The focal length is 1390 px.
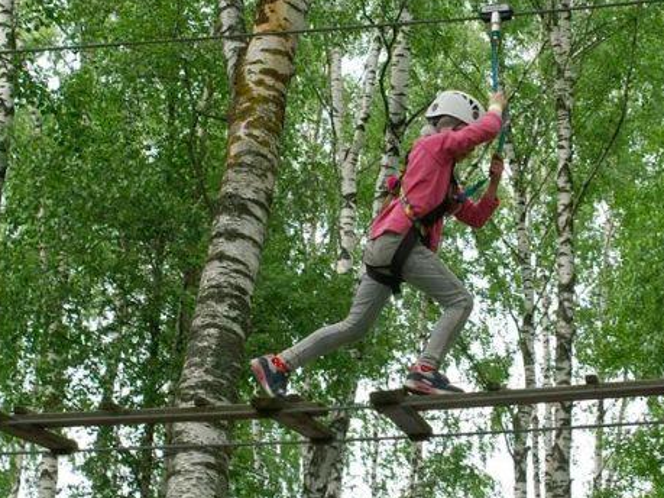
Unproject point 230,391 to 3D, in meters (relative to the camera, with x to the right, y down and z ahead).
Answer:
(-0.51, 0.72, 7.03)

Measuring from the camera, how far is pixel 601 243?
89.6 feet

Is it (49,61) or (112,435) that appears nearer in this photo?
(112,435)

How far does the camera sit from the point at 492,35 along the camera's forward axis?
6779 millimetres

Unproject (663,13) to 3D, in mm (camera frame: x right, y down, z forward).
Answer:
(4625, -3283, 19094)

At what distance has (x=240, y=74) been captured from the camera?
309 inches

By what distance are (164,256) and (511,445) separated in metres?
6.87

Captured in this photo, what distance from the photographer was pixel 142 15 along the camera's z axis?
51.0ft

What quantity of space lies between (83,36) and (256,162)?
365 inches

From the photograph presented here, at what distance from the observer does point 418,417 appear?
6.71 m

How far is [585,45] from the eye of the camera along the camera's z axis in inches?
742

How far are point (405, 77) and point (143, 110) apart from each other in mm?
3639

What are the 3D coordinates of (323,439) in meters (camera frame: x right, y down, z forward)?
(-0.04, 0.98, 7.19)

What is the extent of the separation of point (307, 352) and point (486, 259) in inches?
571

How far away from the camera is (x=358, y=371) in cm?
1565

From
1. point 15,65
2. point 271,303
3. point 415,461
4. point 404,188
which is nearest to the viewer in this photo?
point 404,188

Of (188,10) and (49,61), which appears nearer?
(188,10)

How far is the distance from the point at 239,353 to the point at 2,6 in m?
8.53

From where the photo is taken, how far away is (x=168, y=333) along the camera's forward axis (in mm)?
16399

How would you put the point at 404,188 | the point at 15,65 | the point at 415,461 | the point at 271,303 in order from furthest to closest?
1. the point at 415,461
2. the point at 271,303
3. the point at 15,65
4. the point at 404,188

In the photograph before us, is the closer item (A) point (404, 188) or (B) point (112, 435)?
(A) point (404, 188)

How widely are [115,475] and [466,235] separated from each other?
1003 cm

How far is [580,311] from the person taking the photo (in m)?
23.9
